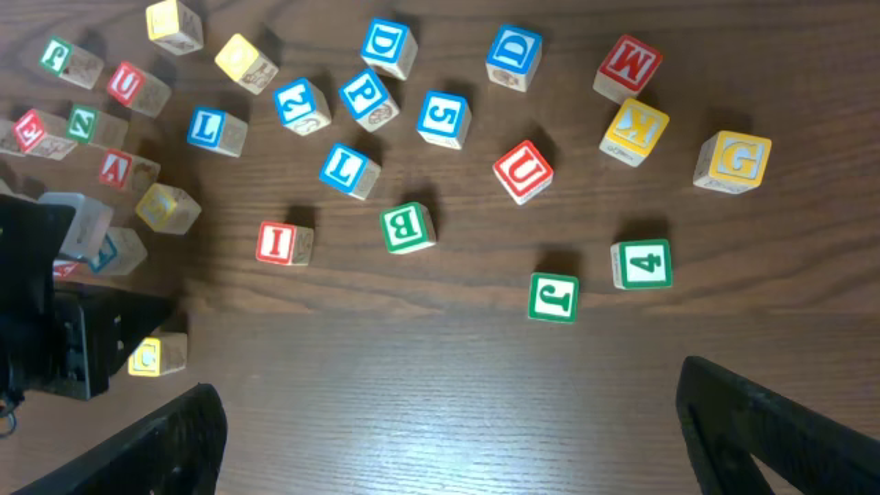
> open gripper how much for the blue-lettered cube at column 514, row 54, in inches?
1.4 in
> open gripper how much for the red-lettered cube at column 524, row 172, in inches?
1.2 in
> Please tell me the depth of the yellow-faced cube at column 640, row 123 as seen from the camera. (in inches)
11.3 in
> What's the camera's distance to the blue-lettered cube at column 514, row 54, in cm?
30.5 cm
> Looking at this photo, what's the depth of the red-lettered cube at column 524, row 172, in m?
0.300 m
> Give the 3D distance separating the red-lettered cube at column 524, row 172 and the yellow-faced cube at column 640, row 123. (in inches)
3.1 in
